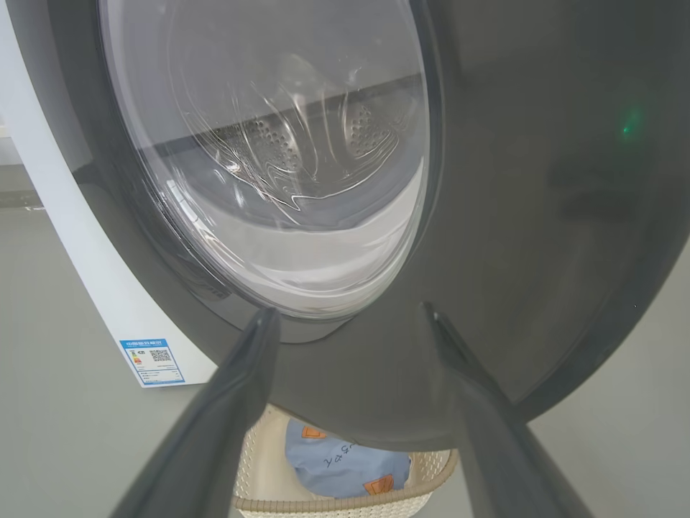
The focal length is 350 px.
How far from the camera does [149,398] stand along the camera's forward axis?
0.59 metres

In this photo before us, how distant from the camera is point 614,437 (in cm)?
52.3

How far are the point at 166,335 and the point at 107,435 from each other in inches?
7.49

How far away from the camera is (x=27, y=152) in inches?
14.72

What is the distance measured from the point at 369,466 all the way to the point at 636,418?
1.605 ft

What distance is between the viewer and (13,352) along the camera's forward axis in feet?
2.21

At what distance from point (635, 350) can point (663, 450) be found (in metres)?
0.23

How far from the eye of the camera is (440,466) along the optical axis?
38.1 centimetres

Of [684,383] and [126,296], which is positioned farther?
[684,383]

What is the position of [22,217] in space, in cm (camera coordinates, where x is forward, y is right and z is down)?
(115.1, -103.6, -13.3)

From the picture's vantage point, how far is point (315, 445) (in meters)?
0.43

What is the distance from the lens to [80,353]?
2.203 ft

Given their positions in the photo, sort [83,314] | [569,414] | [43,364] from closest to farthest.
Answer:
[569,414] → [43,364] → [83,314]

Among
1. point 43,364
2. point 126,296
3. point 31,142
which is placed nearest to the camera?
point 31,142

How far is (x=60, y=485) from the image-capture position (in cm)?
47.4

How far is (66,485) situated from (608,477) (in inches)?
30.53

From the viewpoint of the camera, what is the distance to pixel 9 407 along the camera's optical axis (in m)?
0.57

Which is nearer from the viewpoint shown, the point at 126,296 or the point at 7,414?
the point at 126,296

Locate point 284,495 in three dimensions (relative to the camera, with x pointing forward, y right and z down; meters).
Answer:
(0.458, -0.082, 0.319)

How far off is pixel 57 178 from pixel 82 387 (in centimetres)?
40.6

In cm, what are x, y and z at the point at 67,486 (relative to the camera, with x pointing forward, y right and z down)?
(47.2, -38.6, 31.6)

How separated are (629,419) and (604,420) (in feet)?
0.15

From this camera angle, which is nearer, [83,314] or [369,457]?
[369,457]
